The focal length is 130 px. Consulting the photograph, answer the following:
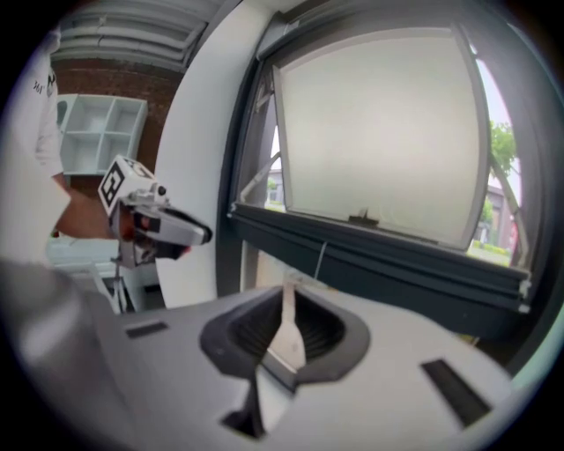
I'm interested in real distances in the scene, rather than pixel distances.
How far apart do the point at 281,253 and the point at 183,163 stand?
1.502ft

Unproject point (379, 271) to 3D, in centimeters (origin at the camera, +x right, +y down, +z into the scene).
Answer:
(15.3, 8.0, 18.1)

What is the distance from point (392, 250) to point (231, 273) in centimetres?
63.7

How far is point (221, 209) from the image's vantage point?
19.77 inches

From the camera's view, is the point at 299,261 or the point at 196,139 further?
the point at 196,139

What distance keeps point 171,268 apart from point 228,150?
20.54 inches

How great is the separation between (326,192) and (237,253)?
495 millimetres

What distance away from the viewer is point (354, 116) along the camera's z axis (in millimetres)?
372

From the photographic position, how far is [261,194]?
0.664 m

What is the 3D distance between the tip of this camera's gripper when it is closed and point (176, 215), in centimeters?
20.2

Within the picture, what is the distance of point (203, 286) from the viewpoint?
0.523 m

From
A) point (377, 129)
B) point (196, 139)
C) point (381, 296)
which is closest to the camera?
point (381, 296)

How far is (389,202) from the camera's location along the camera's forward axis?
1.279 feet

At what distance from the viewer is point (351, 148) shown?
1.399 ft

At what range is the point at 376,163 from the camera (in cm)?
38.4

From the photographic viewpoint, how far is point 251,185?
54.9 centimetres

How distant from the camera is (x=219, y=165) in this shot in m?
0.487

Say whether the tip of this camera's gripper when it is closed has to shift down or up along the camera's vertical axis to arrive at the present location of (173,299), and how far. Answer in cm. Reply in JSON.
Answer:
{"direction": "down", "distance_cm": 27.9}

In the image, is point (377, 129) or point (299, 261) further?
point (377, 129)

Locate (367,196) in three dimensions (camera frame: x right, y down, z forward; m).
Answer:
(0.308, -0.094, 0.440)

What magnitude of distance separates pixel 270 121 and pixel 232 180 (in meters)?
0.366

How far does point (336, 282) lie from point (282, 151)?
60.3 cm

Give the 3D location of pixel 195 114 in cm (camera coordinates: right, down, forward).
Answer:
(-33.3, -40.2, 35.4)

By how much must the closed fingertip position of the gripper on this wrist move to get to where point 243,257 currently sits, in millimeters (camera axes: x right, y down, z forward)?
(-196, 123, 520)

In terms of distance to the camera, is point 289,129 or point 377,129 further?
point 289,129

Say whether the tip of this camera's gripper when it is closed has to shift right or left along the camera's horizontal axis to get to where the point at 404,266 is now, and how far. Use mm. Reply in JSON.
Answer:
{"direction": "right", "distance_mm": 191}

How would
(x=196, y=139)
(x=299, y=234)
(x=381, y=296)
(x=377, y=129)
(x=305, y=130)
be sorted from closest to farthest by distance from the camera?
(x=381, y=296) → (x=299, y=234) → (x=377, y=129) → (x=196, y=139) → (x=305, y=130)
